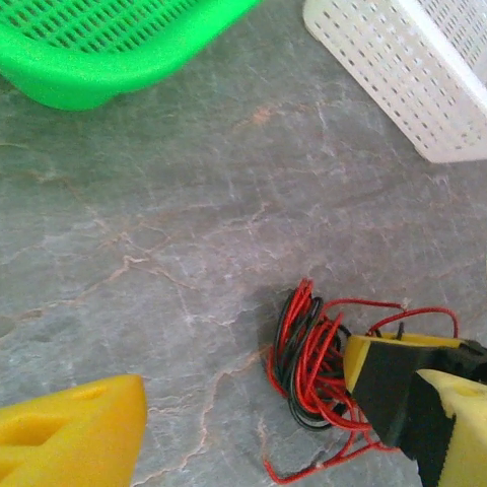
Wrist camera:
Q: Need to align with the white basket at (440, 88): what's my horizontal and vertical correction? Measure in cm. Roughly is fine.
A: right: 12 cm, then up: 5 cm
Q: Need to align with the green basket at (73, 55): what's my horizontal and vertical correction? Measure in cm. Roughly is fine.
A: left: 8 cm, then up: 7 cm
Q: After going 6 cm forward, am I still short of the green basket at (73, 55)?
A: yep
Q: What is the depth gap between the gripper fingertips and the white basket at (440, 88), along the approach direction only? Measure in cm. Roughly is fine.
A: 25 cm
